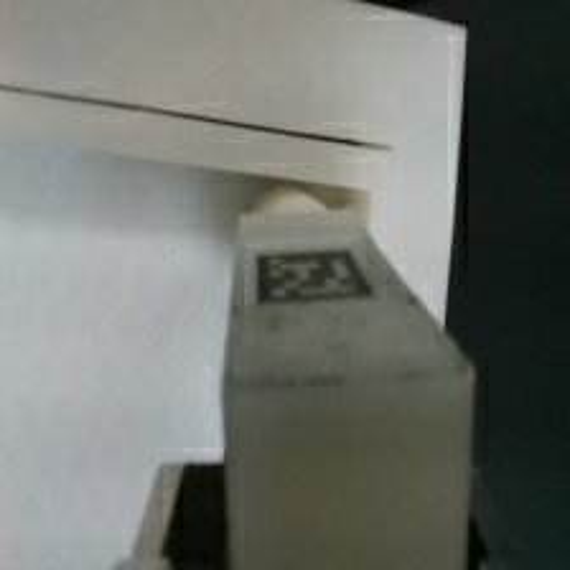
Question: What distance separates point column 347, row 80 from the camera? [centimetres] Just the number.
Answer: 11.1

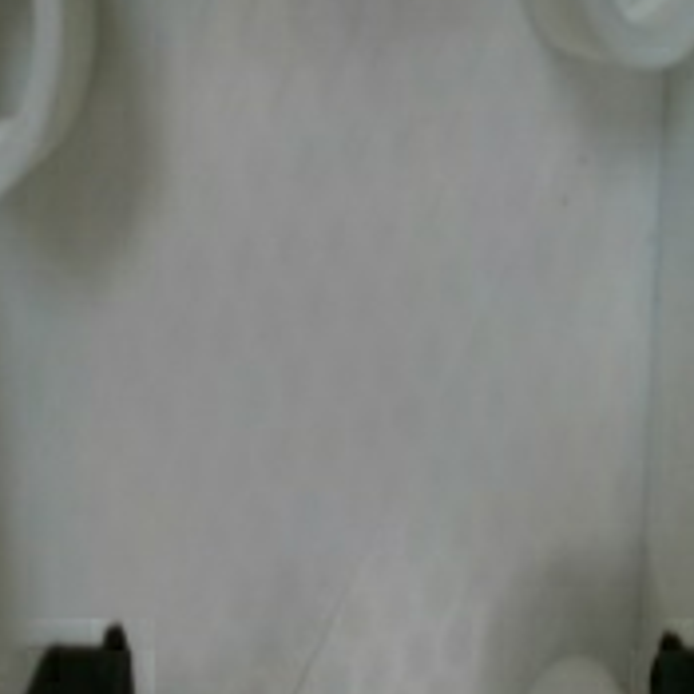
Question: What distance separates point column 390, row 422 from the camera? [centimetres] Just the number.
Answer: 14.2

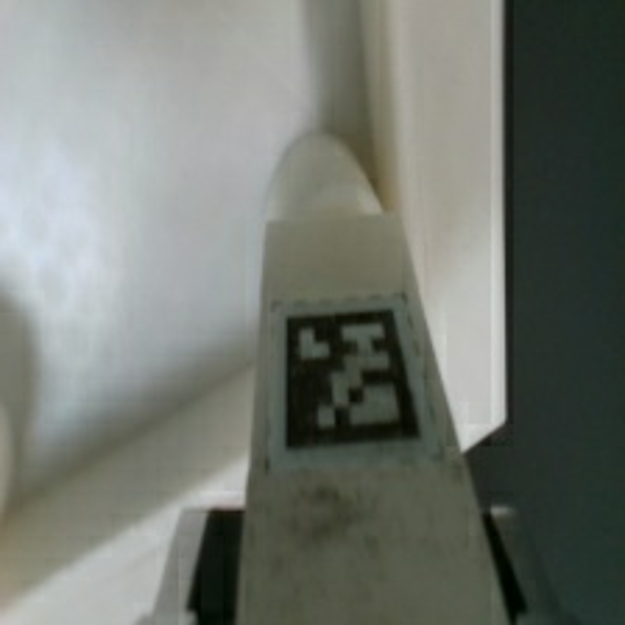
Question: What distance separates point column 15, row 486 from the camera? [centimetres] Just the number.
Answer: 14.5

